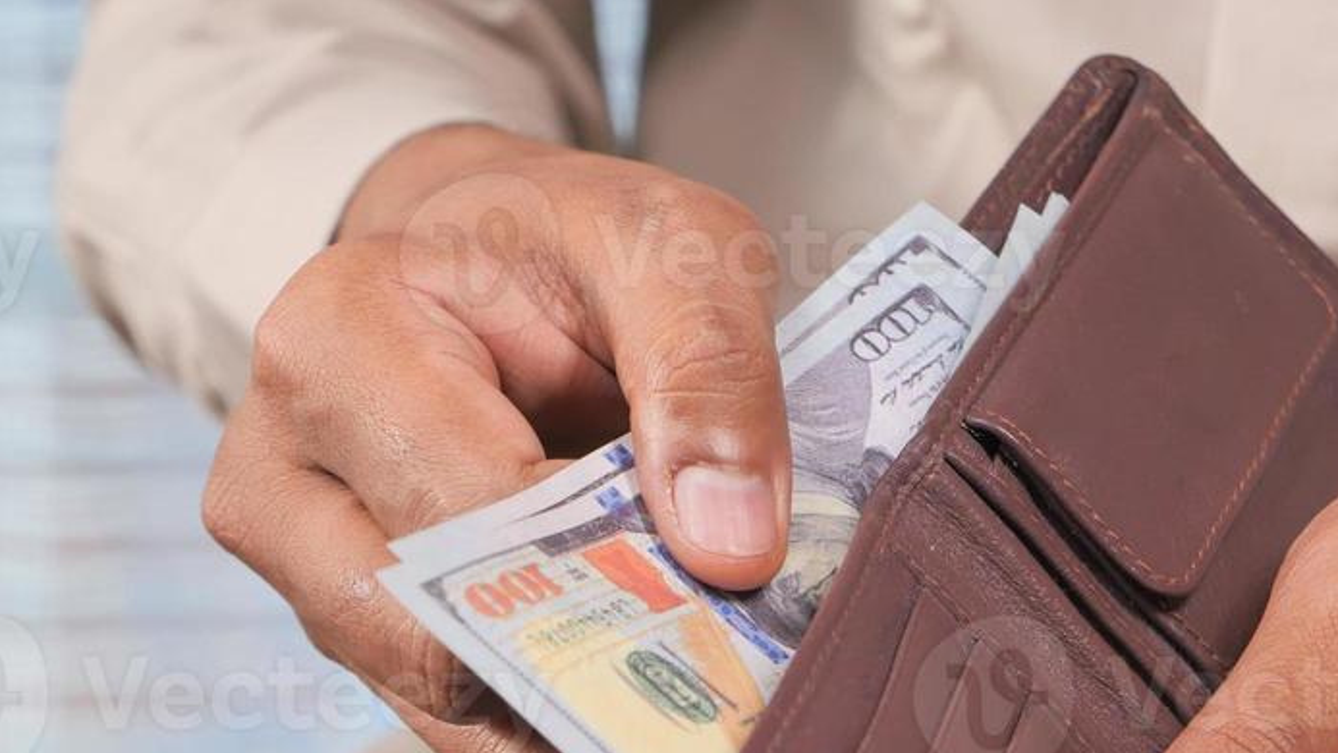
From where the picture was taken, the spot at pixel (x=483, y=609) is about 67.8 centimetres away.
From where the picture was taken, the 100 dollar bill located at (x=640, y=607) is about 68.6 centimetres away.
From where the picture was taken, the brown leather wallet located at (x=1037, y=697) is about 66.6 centimetres away.
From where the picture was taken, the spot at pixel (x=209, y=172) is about 90.4 centimetres away.
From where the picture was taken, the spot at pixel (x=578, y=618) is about 68.1 centimetres away.
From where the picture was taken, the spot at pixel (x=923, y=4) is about 89.6 centimetres away.
